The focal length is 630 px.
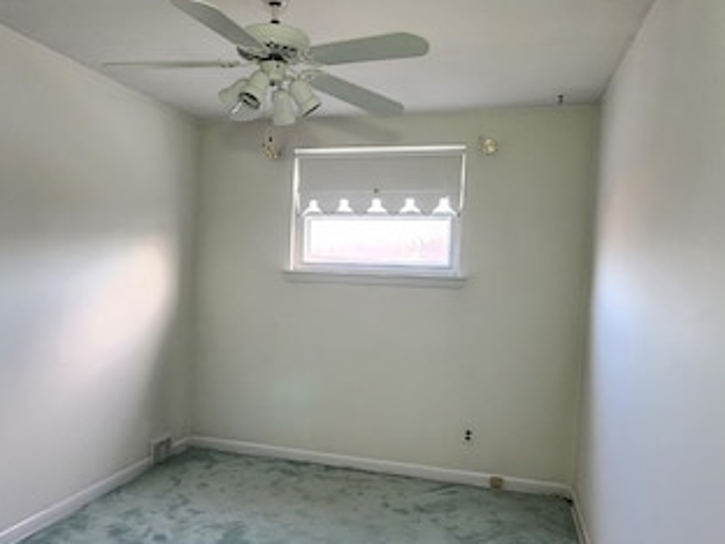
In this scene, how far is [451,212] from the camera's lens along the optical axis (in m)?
4.23

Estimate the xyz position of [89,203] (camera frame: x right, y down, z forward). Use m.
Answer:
(-1.51, -0.37, 3.38)

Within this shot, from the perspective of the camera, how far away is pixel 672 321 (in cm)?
190

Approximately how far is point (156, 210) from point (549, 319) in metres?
2.60

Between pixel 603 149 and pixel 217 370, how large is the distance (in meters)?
2.90

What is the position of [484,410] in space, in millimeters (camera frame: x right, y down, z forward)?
(778, 913, 4139)

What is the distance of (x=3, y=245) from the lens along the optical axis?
9.16ft

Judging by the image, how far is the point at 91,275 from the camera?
135 inches

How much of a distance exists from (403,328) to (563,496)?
1.45 metres

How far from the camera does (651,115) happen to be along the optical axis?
2.33 meters

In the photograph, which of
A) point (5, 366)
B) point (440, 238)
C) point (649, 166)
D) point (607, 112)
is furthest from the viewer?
point (440, 238)

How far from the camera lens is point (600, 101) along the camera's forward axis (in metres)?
3.86

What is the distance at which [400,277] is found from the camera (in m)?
4.26

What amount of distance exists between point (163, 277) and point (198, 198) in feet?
2.25

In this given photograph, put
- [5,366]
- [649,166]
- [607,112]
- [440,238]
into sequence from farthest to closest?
[440,238]
[607,112]
[5,366]
[649,166]

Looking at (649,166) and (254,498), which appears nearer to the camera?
(649,166)

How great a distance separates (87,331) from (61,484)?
0.84 m

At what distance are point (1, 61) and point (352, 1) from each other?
5.24 feet

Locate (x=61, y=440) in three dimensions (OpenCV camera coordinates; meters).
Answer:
(-1.61, 0.90, 3.19)

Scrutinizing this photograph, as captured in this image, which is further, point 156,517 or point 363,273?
point 363,273

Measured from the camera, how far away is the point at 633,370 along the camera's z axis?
94.3 inches

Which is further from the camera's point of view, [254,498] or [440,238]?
[440,238]

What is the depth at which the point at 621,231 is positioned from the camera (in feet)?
9.39
